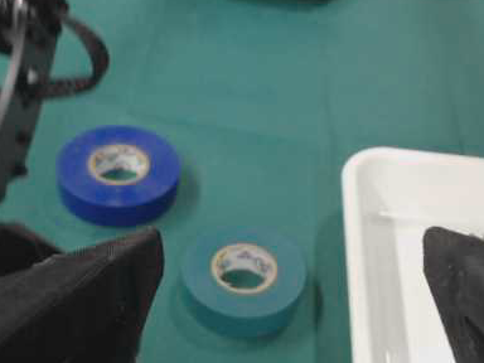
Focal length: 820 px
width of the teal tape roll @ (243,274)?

Roughly 7 centimetres

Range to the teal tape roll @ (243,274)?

Roughly 47 centimetres

